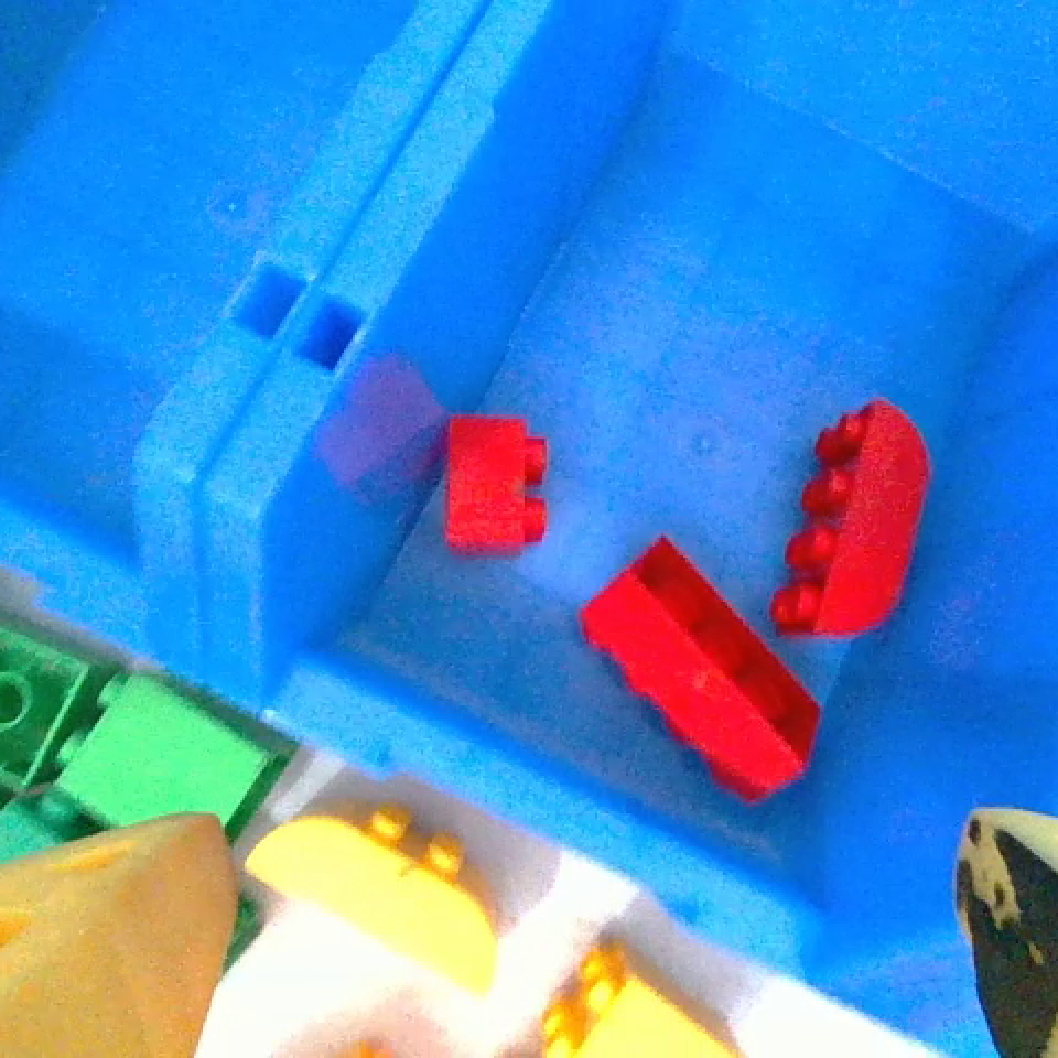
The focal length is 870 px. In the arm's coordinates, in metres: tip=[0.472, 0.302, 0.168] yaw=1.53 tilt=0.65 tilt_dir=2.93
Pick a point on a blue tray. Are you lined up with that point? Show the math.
Blue tray: at (239, 508)
Spot straight below the gripper: (539, 778)
Offset right in the picture ≈ -0.049 m
Offset up in the picture ≈ 0.045 m
Picture right, in the arm's axes = (cos(yaw), sin(yaw)) = (cos(1.53), sin(1.53)) = (0.041, 0.999)
Picture up, in the arm's axes = (-sin(yaw), cos(yaw)) = (-0.999, 0.041)
Move = offset right × picture right + offset up × picture up = -0.049 × (0.041, 0.999) + 0.045 × (-0.999, 0.041) = (-0.047, -0.047) m
New position = tip + move = (0.472, 0.302) + (-0.047, -0.047) = (0.425, 0.255) m
Length of the move = √((-0.047)² + (-0.047)²) = 0.066 m
Lined up (within 0.02 m)? 0.066 ≥ 0.02, so no
